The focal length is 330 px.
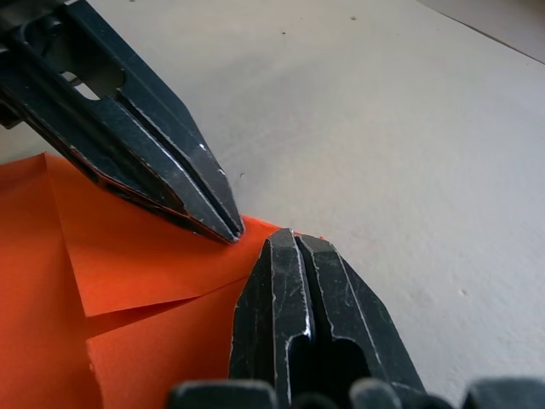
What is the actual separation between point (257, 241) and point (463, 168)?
0.290 feet

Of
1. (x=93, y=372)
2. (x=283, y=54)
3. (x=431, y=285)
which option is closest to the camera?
(x=93, y=372)

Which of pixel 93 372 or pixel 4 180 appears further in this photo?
pixel 4 180

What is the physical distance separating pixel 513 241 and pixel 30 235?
6.17 inches

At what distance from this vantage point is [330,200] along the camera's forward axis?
0.12 m

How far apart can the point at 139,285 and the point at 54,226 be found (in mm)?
34

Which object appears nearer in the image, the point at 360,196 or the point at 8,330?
the point at 8,330

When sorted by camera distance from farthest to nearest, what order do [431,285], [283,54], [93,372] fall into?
[283,54] → [431,285] → [93,372]

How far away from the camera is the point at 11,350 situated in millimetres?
82

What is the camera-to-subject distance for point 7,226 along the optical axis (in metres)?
0.10

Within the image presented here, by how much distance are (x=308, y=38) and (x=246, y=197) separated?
0.10 m

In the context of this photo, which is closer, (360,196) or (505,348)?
(505,348)

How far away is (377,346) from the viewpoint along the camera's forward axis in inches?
2.34

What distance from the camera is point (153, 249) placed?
0.330 ft

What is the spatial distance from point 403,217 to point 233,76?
0.306 ft

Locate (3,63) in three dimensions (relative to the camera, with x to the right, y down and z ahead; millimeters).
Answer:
(-67, -34, 82)

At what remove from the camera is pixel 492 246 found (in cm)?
11.2

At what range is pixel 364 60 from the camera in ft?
0.54

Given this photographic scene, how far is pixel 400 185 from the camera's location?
12.3 centimetres

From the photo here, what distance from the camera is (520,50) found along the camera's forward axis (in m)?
0.18

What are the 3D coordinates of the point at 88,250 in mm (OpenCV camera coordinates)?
(-54, 15, 97)

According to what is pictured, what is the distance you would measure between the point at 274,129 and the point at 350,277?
0.250 feet

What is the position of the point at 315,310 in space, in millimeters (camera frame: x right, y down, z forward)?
(8, 21, 66)
